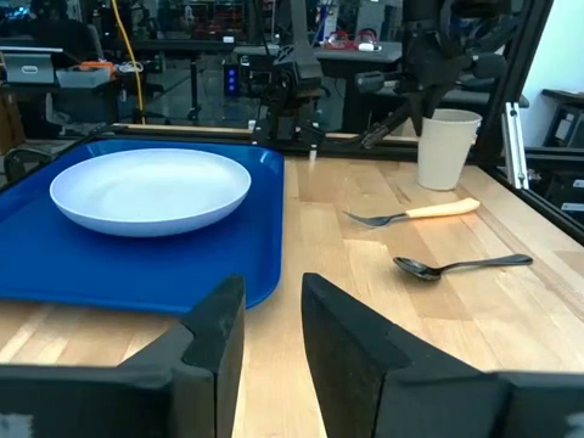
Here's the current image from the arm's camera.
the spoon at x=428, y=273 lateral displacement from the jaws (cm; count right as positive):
17.7
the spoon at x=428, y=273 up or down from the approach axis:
down
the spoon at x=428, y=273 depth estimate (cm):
38.3
